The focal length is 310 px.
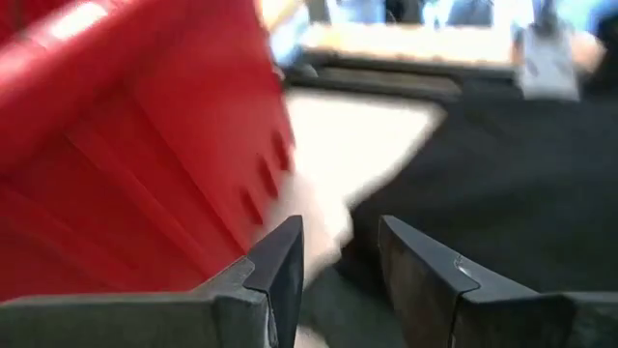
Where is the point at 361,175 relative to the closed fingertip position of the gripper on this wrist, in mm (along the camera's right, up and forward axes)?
(45, 21, 235)

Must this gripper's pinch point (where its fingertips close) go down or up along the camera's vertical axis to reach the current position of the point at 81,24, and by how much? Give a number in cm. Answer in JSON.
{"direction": "up", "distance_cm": 6.5}

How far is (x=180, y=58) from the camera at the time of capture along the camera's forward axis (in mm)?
147

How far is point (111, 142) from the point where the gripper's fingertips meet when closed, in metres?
0.095

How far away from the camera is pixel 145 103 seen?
13.2cm

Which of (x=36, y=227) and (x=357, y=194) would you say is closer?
(x=36, y=227)

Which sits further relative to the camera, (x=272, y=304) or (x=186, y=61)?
(x=186, y=61)

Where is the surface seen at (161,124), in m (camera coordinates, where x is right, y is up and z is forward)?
(-0.069, 0.024, 0.143)

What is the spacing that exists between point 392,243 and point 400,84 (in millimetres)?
380

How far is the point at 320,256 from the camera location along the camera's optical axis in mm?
275

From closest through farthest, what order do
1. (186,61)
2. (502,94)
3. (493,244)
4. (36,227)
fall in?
1. (36,227)
2. (186,61)
3. (493,244)
4. (502,94)

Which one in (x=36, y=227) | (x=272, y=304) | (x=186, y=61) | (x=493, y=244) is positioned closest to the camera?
(x=272, y=304)

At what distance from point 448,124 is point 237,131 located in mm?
260

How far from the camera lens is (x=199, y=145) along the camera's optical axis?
0.568ft

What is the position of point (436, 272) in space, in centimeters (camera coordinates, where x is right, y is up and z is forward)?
(2.7, -2.0, 6.6)

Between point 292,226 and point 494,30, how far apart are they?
556 mm

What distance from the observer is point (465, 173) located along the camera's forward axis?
0.988ft

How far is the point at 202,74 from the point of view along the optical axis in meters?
0.166

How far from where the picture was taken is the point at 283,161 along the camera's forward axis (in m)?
0.307

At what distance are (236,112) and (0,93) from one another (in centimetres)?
13.2

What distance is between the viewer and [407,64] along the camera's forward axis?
0.447 metres

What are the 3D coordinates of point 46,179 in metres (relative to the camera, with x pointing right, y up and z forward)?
(-0.087, -0.001, 0.102)

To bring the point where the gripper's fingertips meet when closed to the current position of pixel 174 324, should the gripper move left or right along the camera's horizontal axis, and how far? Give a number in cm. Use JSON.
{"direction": "left", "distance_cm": 2.6}

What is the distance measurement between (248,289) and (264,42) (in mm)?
212

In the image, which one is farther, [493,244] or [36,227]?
[493,244]

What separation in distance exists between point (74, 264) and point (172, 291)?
0.213ft

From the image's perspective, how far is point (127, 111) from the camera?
124 mm
